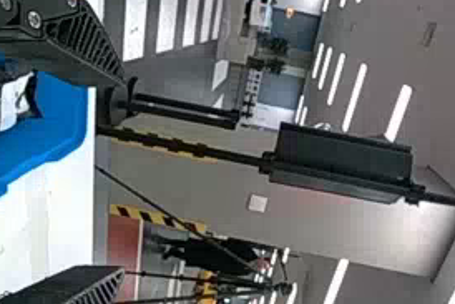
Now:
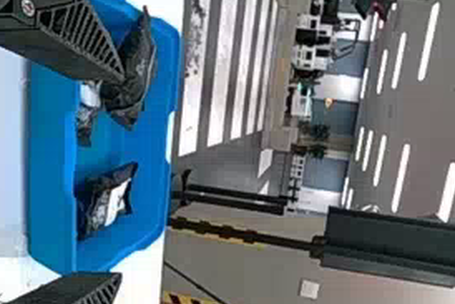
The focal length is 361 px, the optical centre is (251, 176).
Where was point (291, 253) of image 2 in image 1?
[240, 168]
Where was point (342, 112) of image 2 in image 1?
[303, 25]
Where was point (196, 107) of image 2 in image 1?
[143, 6]
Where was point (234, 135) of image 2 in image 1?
[187, 42]
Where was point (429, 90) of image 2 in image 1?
[392, 7]
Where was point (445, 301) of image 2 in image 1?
[379, 216]
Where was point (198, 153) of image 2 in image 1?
[146, 59]
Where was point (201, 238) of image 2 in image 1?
[149, 151]
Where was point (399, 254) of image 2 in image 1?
[345, 173]
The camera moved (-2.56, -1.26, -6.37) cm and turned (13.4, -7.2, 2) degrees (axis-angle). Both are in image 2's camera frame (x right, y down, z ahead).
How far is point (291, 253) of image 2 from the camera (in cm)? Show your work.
In image 1: (240, 168)
Lens distortion: small
Corrected for the turn = (240, 168) rotated by (-13.4, 7.2, -2) degrees = (287, 253)
Parallax in x = 287 - 291 = -4 px, too small to triangulate
Depth ≈ 267.7 cm
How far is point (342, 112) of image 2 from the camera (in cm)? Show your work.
In image 1: (303, 25)
Lens distortion: small
Corrected for the turn = (303, 25) rotated by (-13.4, 7.2, -2) degrees = (342, 112)
Parallax in x = 342 - 342 = 0 px, too small to triangulate
Depth ≈ 1137.0 cm
